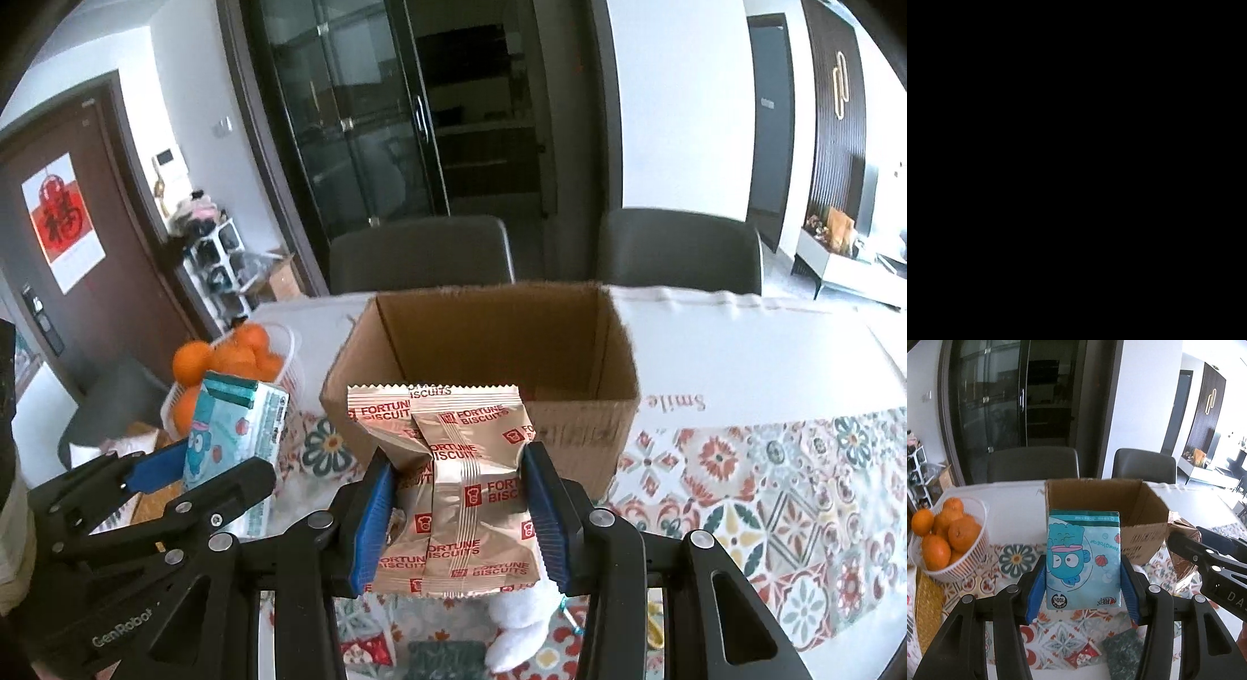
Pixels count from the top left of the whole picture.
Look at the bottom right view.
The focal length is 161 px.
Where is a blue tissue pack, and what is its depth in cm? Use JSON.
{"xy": [1084, 559], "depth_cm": 10.4}
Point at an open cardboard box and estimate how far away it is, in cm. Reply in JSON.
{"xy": [1137, 541], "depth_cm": 27.9}
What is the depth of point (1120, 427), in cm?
123.9
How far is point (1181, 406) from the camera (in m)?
2.013
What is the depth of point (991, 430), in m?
1.145
